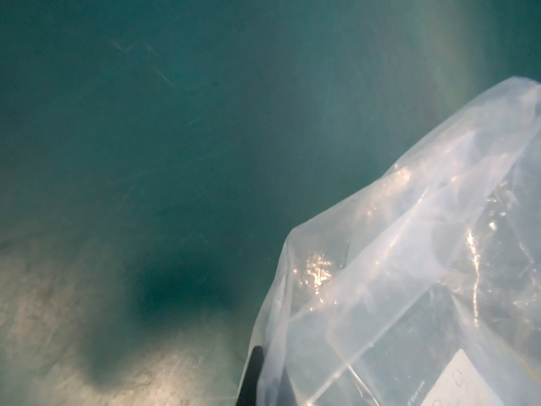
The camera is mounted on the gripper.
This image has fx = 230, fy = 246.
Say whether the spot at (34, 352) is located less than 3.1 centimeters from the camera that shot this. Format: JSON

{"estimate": false}

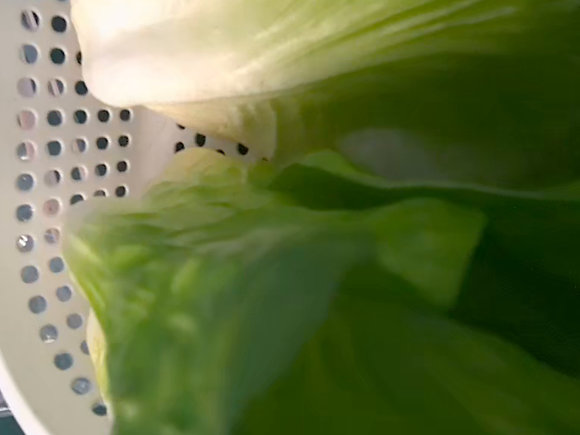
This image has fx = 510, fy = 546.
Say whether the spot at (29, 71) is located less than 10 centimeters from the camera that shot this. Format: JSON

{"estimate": false}

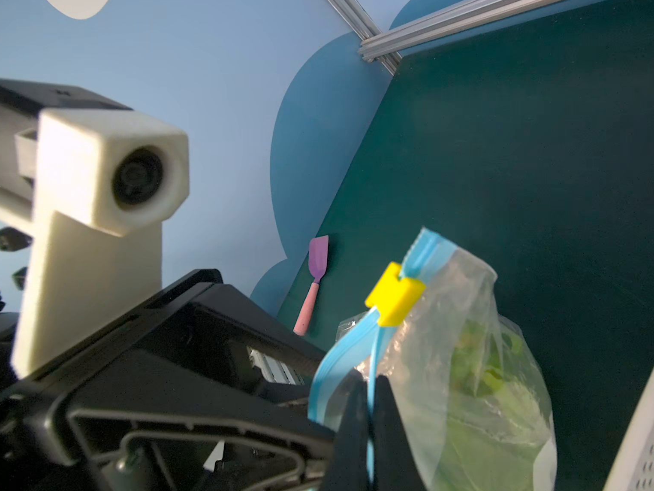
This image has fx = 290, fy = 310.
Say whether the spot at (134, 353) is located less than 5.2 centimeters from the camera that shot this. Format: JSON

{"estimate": false}

